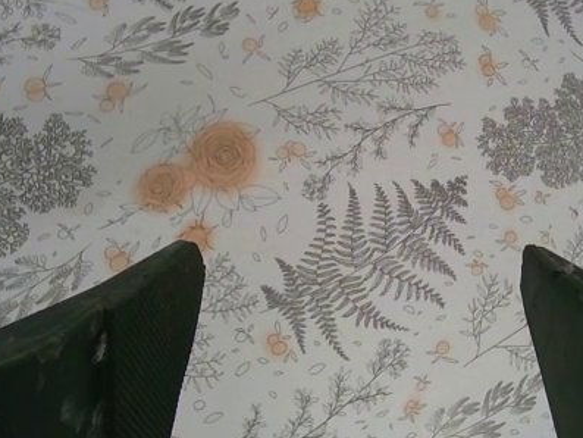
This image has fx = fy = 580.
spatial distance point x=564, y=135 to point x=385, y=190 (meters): 0.143
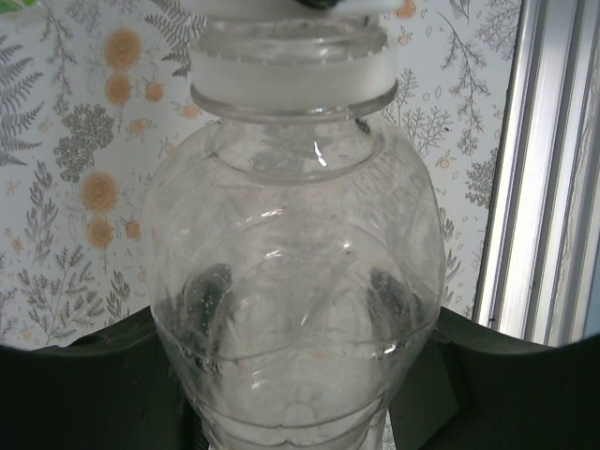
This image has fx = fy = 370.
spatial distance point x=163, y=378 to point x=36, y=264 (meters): 0.397
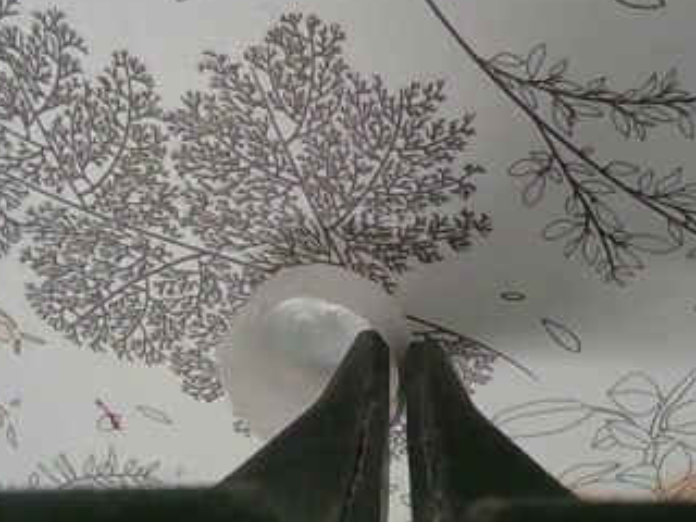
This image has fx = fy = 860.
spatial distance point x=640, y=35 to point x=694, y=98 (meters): 0.012
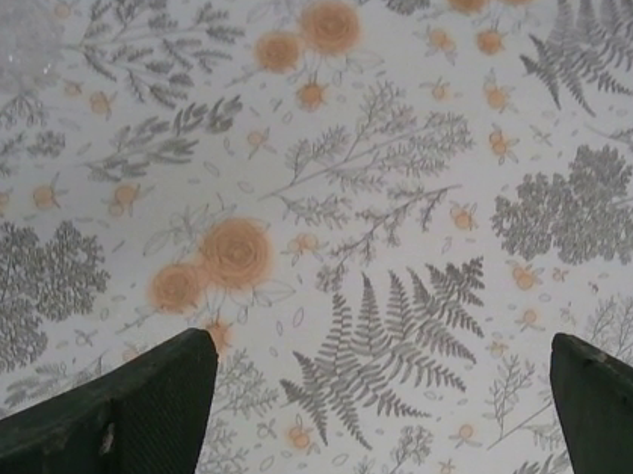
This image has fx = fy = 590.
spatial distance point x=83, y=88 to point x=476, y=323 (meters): 0.298
